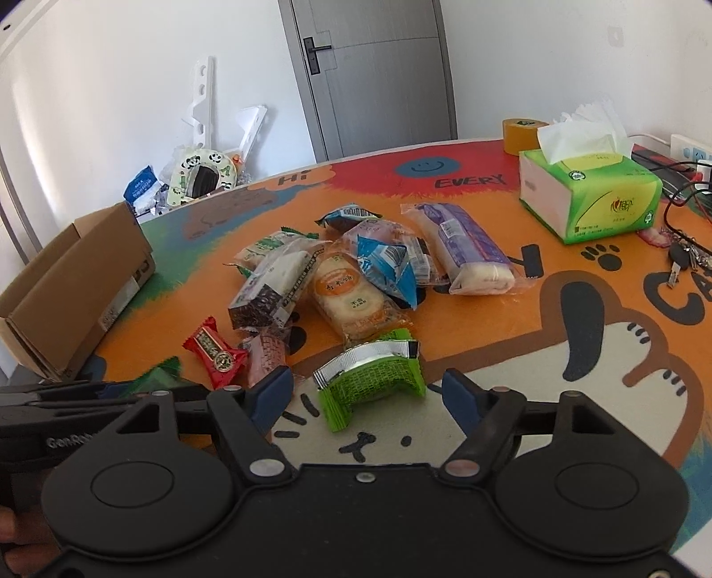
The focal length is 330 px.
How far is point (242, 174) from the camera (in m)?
1.626
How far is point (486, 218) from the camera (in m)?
0.309
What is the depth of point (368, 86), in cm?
159.9
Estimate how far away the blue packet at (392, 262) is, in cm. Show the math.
Actual size ≈ 3.3 cm
Edge pixels: (378, 288), (403, 245)
Size in pixels = √((403 - 378)² + (288 - 245)²) = 50 px
Distance = focal length · actual size / size in pixels = 330 · 3.3 / 50 = 21.8 cm
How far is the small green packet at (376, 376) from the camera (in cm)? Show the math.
Actual size ≈ 5.8 cm
Edge pixels: (319, 400), (418, 360)
Size in pixels = √((418 - 319)² + (400 - 360)²) = 107 px
Distance = focal length · actual size / size in pixels = 330 · 5.8 / 107 = 17.9 cm
